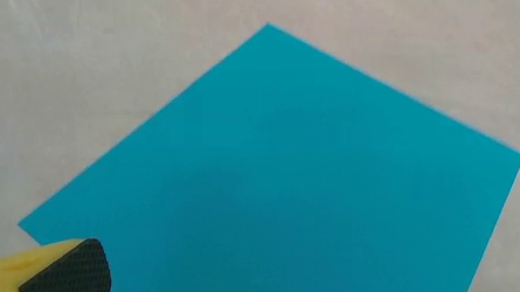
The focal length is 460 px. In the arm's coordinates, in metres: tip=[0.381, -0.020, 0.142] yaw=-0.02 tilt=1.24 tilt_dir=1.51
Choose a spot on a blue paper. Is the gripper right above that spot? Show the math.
Blue paper: pixel (298, 216)
Spot straight below the gripper: below the image
Offset right in the image ≈ -0.003 m
Offset up in the image ≈ 0.081 m
Image right, in the arm's axes = (cos(yaw), sin(yaw)) = (cos(-0.02), sin(-0.02)) = (1.000, -0.020)
Image up, in the arm's axes = (-sin(yaw), cos(yaw)) = (0.020, 1.000)
Move = offset right * image right + offset up * image up = -0.003 * (1.000, -0.020) + 0.081 * (0.020, 1.000) = (-0.001, 0.081) m
Target = tip + move = (0.381, -0.020) + (-0.001, 0.081) = (0.380, 0.061) m
Distance to move = sqrt((-0.001)^2 + 0.081^2) = 0.081 m
Lined up (within 0.02 m)? 0.081 >= 0.02, so no
